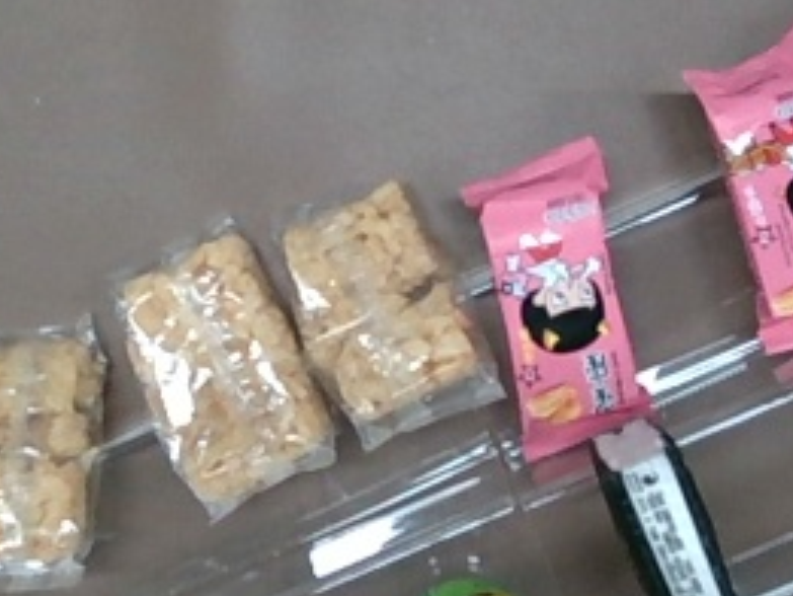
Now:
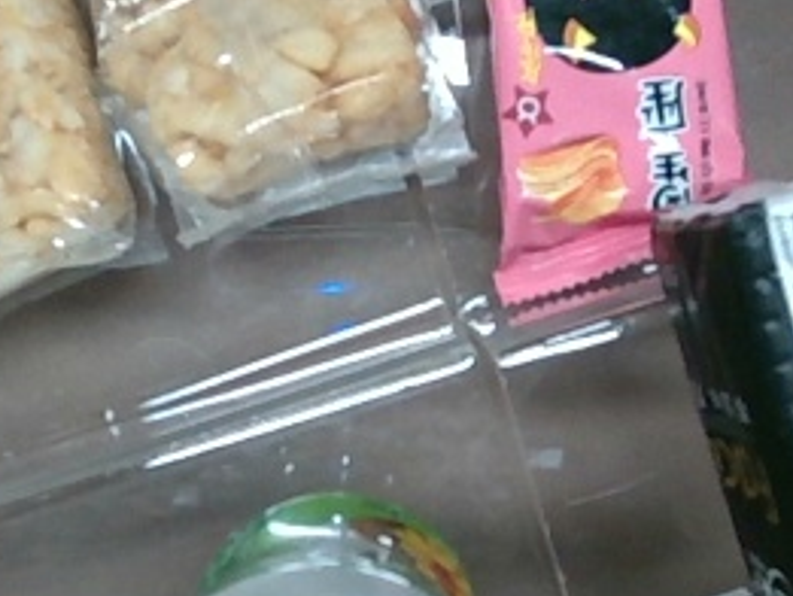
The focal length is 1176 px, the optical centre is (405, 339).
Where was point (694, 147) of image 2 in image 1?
[613, 384]
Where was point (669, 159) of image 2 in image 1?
[601, 391]
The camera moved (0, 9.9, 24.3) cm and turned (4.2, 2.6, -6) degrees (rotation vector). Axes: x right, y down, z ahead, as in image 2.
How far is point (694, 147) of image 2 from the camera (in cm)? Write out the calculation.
Same point in image 1: (613, 384)
Lens distortion: small
Corrected for the turn = (613, 384) rotated by (-4.2, -2.6, 6) degrees = (549, 489)
Disparity in y = 489 − 147 = 342 px
Pixels from centre = 489 − 339 = 150 px
Depth = (focal length × move down − pixels from centre × move ahead) / disparity = (1176 × 9.9 − 150 × 24.3) / 342 = (11642.4 − 3645) / 342 = 7997.4 / 342 = 23.4 cm
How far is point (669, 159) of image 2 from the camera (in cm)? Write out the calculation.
Same point in image 1: (601, 391)
Lens distortion: small
Corrected for the turn = (601, 391) rotated by (-4.2, -2.6, 6) degrees = (537, 495)
Disparity in y = 495 − 159 = 336 px
Pixels from centre = 495 − 339 = 156 px
Depth = (focal length × move down − pixels from centre × move ahead) / disparity = (1176 × 9.9 − 156 × 24.3) / 336 = (11642.4 − 3790.8) / 336 = 7851.6 / 336 = 23.4 cm
